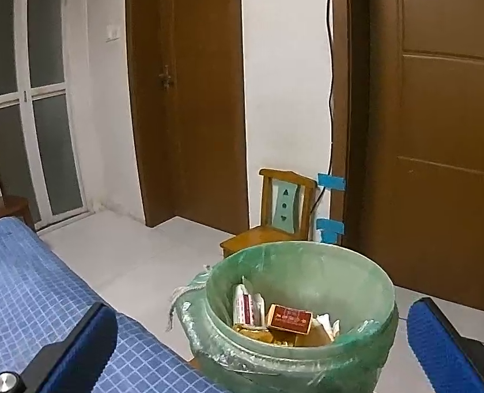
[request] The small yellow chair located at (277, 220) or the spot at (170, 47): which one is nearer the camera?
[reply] The small yellow chair located at (277, 220).
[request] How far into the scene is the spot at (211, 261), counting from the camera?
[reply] 1.91 metres.
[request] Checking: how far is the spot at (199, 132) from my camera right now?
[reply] 2.08 metres.
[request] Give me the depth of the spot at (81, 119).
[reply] 2.40 metres.
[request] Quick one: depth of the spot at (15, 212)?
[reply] 1.70 metres.
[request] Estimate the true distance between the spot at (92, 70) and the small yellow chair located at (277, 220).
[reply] 1.78 metres.
